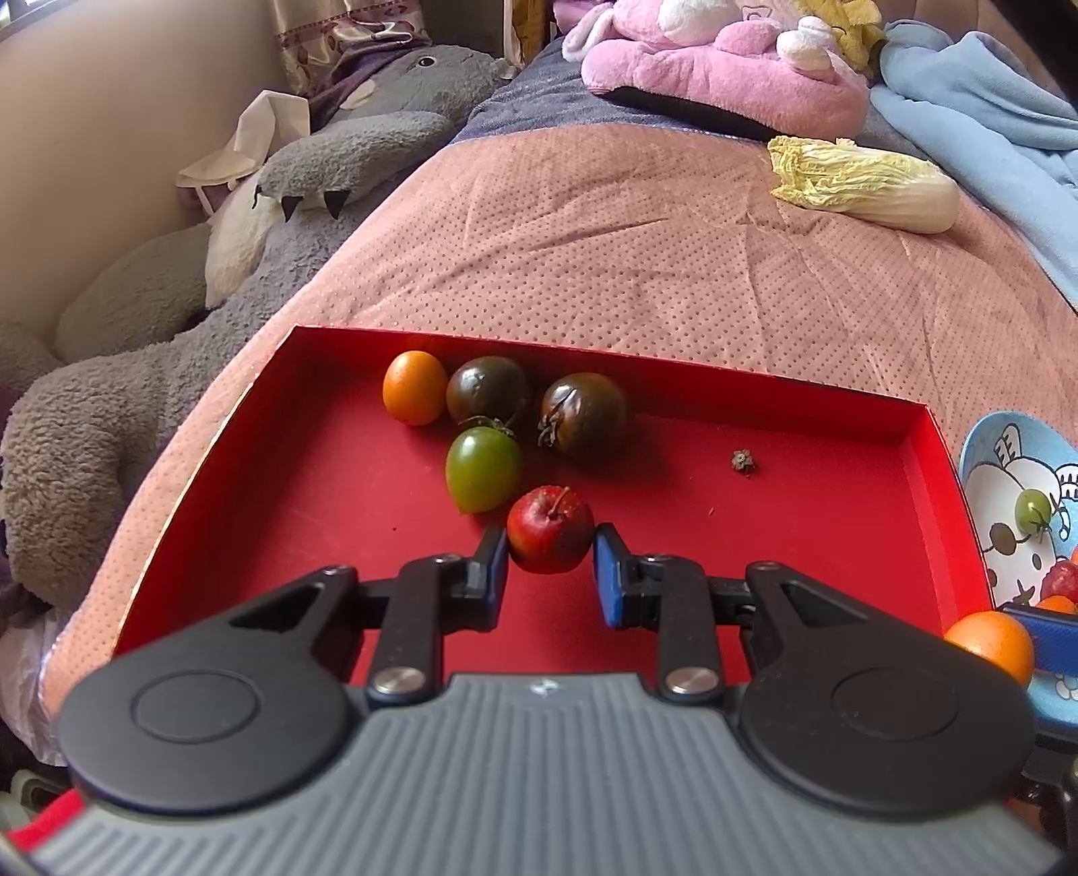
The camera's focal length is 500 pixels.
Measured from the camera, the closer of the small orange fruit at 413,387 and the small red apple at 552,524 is the small red apple.
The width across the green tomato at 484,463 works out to 1.2 in.
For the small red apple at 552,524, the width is 1.0 in.
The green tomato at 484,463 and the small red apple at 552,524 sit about 2.0 in from each other.
